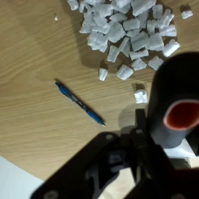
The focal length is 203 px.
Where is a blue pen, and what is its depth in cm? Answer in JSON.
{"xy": [80, 104], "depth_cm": 43.5}
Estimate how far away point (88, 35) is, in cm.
34.6
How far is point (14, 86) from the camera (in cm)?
45.0
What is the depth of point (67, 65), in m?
0.39
